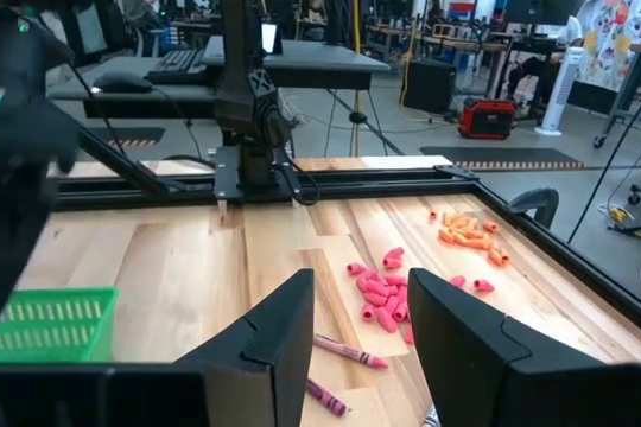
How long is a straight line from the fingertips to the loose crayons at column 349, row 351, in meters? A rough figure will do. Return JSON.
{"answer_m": 0.25}
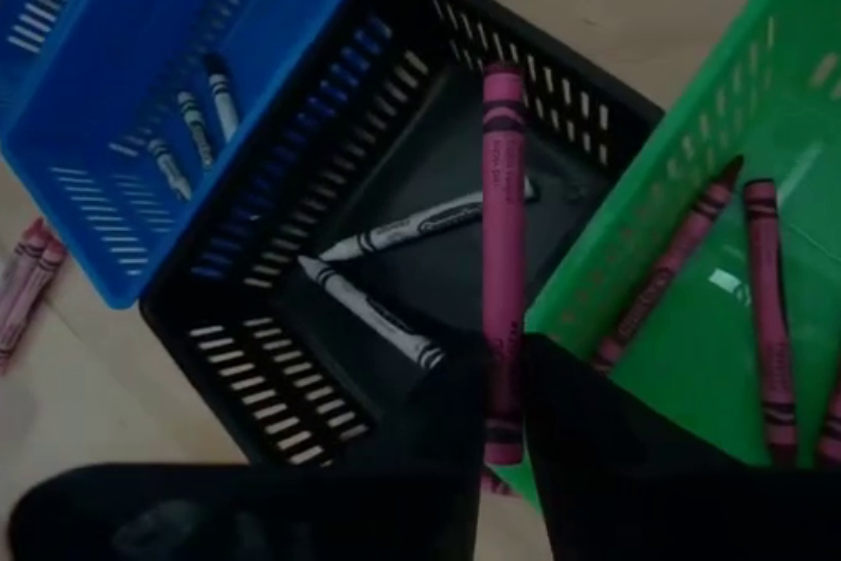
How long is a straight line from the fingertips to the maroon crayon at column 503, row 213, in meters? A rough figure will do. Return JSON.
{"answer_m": 0.03}
